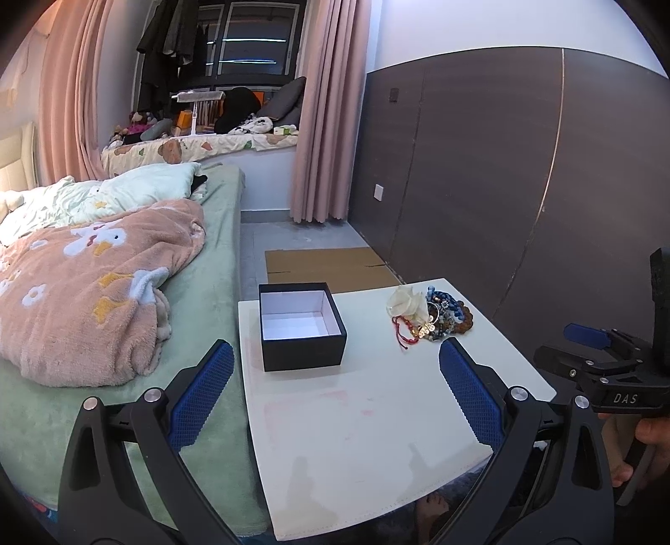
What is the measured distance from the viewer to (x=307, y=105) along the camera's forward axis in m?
1.427

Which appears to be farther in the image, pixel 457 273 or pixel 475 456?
pixel 457 273

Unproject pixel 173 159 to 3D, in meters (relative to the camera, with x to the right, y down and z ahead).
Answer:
(-1.130, -0.769, 1.429)

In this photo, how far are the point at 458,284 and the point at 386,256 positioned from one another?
1.997 feet

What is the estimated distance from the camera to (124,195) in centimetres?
64.9

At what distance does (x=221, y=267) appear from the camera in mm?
534

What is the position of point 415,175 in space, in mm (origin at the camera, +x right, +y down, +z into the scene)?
(406, -476, 1204)

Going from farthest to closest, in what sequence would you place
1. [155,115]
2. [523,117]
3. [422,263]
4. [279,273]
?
[155,115]
[279,273]
[422,263]
[523,117]

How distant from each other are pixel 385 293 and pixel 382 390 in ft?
0.752

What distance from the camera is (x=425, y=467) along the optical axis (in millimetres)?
213

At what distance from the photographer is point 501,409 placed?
5.9cm

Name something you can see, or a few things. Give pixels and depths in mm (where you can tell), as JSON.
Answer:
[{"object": "black box", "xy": [302, 327], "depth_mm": 396}, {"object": "dark wall panel", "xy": [482, 168], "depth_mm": 806}, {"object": "flattened cardboard sheet", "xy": [331, 266], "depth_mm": 1462}, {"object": "bed", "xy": [201, 302], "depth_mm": 418}, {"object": "rumpled pink blanket", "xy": [96, 285]}]

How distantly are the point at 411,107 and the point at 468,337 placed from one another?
4.053ft

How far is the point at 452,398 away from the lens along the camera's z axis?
0.301m

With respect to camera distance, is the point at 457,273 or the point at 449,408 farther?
the point at 457,273

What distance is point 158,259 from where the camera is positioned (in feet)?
1.410

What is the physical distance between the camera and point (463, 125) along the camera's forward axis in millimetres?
845

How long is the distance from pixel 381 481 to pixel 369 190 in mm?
1678
